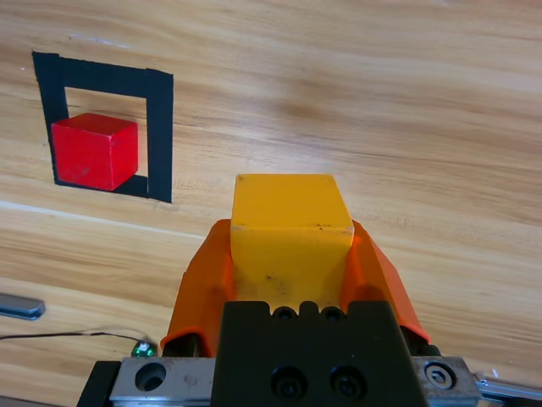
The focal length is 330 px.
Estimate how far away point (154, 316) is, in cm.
34.3
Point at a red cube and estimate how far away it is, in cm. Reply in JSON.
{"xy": [95, 146], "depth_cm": 21.7}
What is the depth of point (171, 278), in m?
0.317
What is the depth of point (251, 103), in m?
0.236
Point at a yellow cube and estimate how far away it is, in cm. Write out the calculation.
Location: (292, 228)
Endpoints: (231, 242), (351, 242)
Size in pixels = 351 − 231 = 120 px
Physical size ≈ 4.1 cm
Depth = focal length × physical size ÷ size in pixels = 330 × 4.1 ÷ 120 = 11.3 cm
